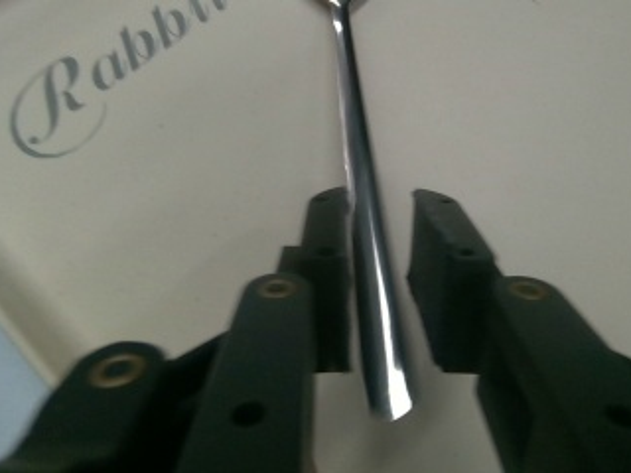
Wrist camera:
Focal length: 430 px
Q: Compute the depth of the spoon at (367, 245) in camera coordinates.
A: Around 4.6 inches.
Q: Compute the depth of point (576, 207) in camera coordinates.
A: Around 5.2 inches.
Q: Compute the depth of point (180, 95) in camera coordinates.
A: Around 5.8 inches.
